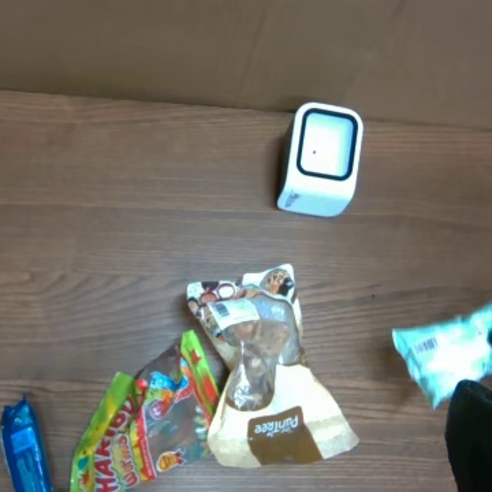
The end effector points straight at the snack pouch @ (x=279, y=422) after shifting seven centimetres right and thirty-one centimetres down.
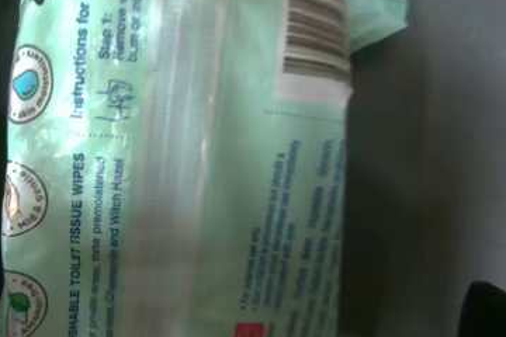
The end effector points straight at the green wipes pack after shifting one centimetre left and five centimetres up.
